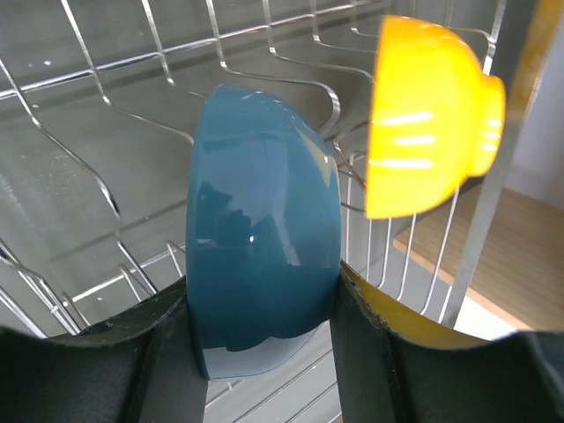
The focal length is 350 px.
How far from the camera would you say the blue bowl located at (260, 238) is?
9.1 centimetres
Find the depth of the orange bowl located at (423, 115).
15.5 centimetres
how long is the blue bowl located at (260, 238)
8.9 centimetres
